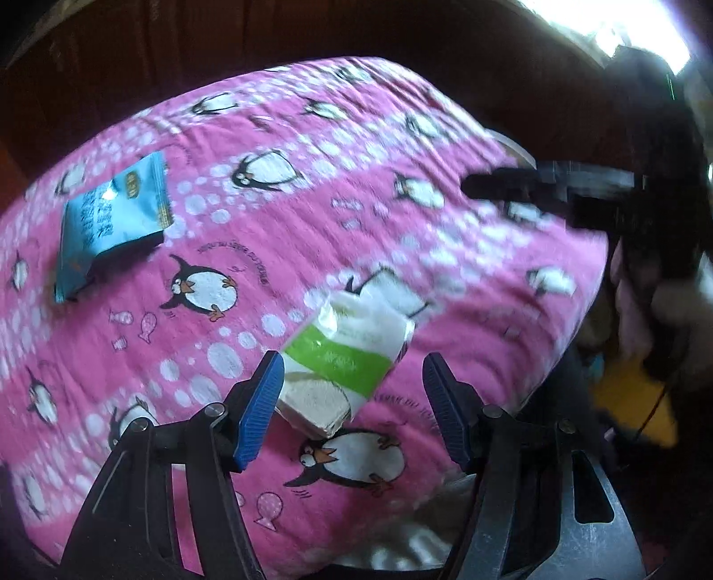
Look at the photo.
Compared with point column 391, row 497, point column 260, row 213 is farther from the lens by 9.4cm.
Compared with point column 214, row 425, point column 278, row 347 is farther from the lens by 9.6cm.
Compared with point column 464, row 433, point column 205, row 186 is farther from the lens by 12.3cm.
